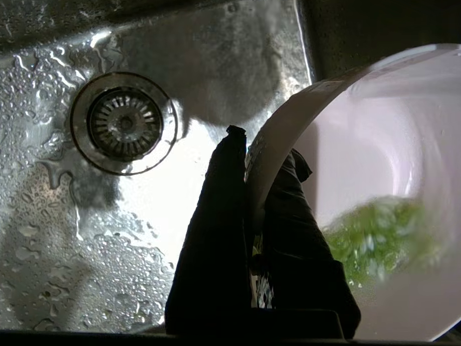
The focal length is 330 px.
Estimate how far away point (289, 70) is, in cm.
39.2
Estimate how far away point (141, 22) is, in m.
0.347
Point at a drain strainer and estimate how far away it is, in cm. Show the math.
Location: (124, 114)
Edge pixels: (85, 85), (161, 161)
Size in pixels = √((161 − 85)² + (161 − 85)²) = 107 px
Real size ≈ 11.7 cm
Distance = focal length × real size / size in pixels = 330 × 11.7 / 107 = 36.1 cm
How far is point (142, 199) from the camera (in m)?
0.400
